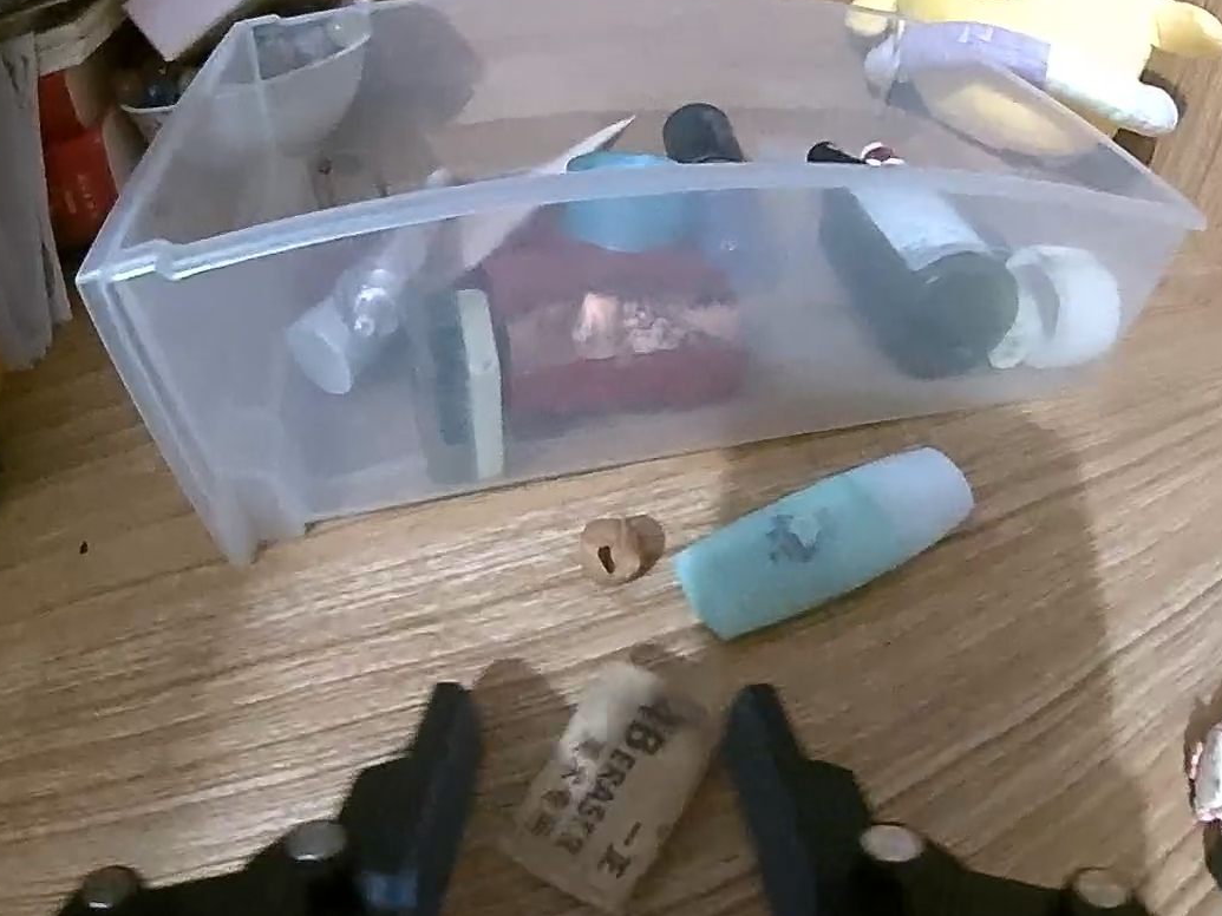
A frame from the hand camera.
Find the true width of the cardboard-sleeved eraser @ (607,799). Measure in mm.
24 millimetres or so.

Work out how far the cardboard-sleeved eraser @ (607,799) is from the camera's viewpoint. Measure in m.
Roughly 0.109 metres.

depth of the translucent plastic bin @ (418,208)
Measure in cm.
Around 9.7 centimetres.

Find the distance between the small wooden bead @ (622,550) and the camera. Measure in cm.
Estimated at 14.7 centimetres.

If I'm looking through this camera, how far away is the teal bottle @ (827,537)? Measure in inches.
Estimated at 5.6 inches.

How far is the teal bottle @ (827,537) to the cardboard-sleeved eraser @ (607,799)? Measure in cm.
I'd say 6.9 centimetres.

